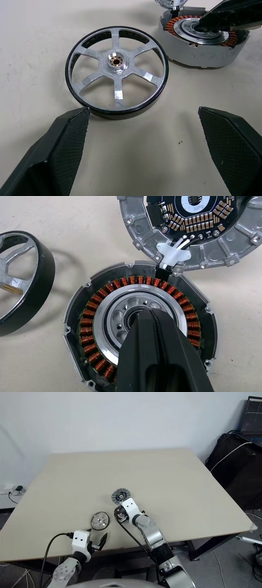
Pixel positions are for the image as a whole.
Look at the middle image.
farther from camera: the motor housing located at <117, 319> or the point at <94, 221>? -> the point at <94, 221>
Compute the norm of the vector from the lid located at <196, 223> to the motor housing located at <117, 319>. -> 80 millimetres
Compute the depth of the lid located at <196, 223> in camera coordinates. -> 107 millimetres
